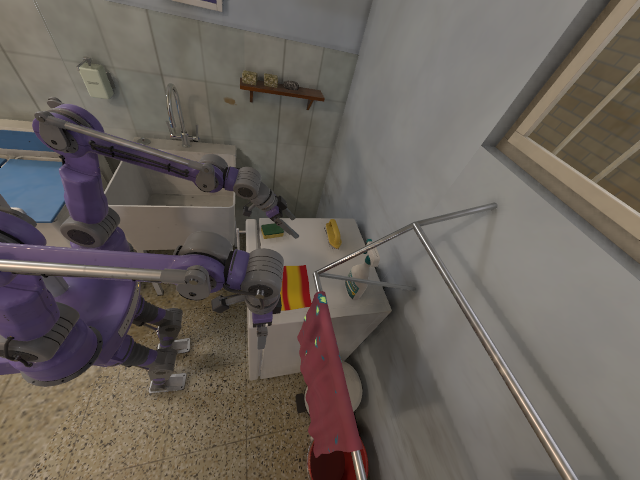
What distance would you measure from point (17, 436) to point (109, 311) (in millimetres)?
1055

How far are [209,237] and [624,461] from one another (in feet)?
2.607

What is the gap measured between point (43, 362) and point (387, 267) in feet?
3.667

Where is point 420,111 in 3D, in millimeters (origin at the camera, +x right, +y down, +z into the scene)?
(361, -461, 880)

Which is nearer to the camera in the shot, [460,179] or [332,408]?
[332,408]

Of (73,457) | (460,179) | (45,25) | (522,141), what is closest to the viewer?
(522,141)

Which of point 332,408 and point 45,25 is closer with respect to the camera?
point 332,408

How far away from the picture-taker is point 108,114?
4.320ft

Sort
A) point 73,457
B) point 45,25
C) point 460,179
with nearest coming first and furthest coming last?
point 460,179
point 45,25
point 73,457

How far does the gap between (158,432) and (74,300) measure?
94.7 centimetres

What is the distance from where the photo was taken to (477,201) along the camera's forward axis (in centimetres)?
67.0

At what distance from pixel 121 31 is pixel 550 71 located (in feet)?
5.232

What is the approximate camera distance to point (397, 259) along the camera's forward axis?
40.64 inches

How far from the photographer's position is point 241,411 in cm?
137.9

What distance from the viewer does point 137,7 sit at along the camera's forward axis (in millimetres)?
1045

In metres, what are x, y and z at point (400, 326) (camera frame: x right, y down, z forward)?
(0.335, 0.360, 1.021)

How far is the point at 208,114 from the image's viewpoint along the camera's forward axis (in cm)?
141.5

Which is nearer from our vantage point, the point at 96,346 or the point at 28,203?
the point at 96,346

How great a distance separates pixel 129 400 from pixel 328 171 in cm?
184.2

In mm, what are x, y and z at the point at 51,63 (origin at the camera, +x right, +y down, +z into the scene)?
(-1230, -808, 1122)

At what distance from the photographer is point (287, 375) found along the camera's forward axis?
5.067 feet

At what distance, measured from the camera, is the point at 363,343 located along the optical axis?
1.354 m

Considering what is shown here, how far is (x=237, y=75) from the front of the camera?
1.300m
